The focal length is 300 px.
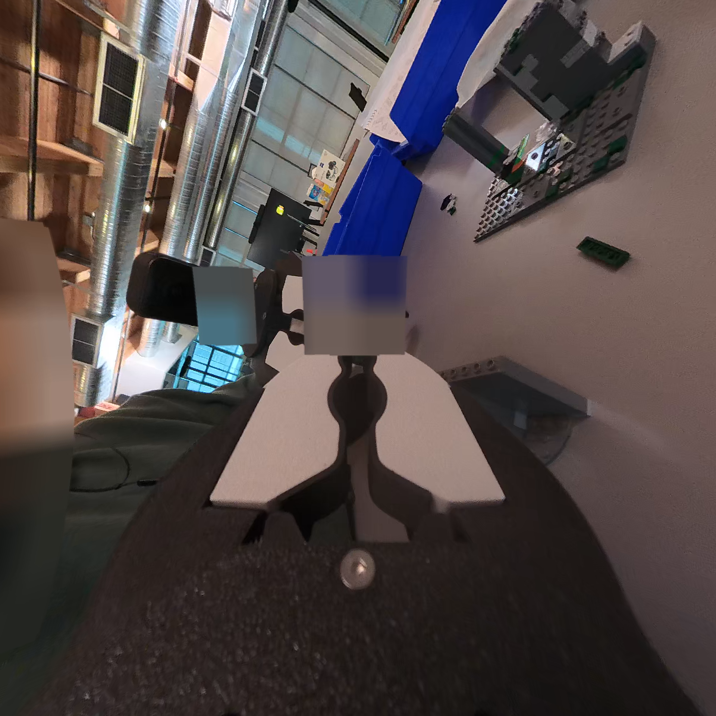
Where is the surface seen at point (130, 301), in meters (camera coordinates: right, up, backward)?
(-0.154, 0.038, -0.203)

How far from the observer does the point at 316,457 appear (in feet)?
0.238

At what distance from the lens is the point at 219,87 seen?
4.647 metres

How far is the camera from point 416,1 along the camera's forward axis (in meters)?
2.572

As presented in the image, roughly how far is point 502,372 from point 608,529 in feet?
0.254

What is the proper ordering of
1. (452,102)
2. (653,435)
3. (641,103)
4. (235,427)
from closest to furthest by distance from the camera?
1. (235,427)
2. (653,435)
3. (641,103)
4. (452,102)

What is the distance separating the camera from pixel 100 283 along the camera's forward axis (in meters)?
3.505

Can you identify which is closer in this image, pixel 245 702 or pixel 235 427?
pixel 245 702

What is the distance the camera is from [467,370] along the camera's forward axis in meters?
0.145

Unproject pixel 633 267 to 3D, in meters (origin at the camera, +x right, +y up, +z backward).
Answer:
(0.142, 0.047, -0.155)

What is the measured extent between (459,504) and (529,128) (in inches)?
14.63

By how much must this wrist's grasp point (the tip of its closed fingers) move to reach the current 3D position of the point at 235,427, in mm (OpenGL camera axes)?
(-33, -27, 63)

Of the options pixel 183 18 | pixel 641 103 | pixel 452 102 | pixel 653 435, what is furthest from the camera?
pixel 183 18

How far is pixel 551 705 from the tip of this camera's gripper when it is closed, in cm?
12.1

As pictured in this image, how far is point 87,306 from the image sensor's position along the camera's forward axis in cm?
366.2

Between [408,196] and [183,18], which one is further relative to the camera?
[183,18]

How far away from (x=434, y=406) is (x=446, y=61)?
2.104 feet

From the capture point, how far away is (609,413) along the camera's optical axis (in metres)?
0.140

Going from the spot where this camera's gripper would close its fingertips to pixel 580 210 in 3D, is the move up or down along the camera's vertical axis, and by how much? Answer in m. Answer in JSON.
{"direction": "up", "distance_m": 0.090}

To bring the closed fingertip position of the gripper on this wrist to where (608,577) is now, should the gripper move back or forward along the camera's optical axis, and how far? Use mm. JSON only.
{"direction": "back", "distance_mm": 92}

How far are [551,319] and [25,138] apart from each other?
4592 mm

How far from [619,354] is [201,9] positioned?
22.522ft

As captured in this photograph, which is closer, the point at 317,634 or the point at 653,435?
the point at 317,634

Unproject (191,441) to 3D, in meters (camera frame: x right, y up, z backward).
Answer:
(-0.213, -0.107, -0.383)

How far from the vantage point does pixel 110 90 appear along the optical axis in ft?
8.645

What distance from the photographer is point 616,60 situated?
0.658 ft

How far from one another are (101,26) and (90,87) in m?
0.682
